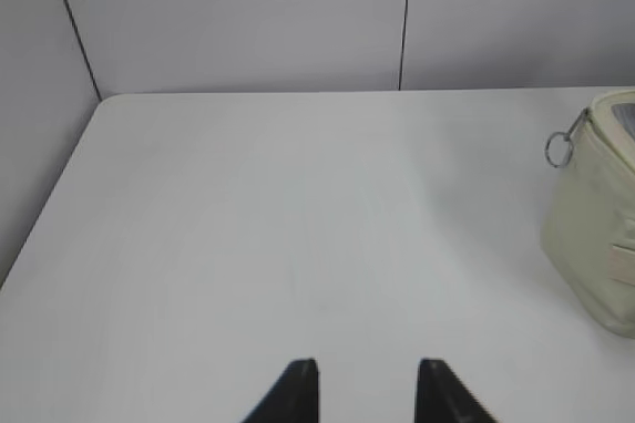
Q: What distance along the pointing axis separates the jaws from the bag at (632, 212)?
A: 25.8 centimetres.
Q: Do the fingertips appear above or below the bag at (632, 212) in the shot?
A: Below.
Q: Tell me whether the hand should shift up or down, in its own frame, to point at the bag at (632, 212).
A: Down.
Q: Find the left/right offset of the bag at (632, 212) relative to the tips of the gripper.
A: Right by 18.2 centimetres.
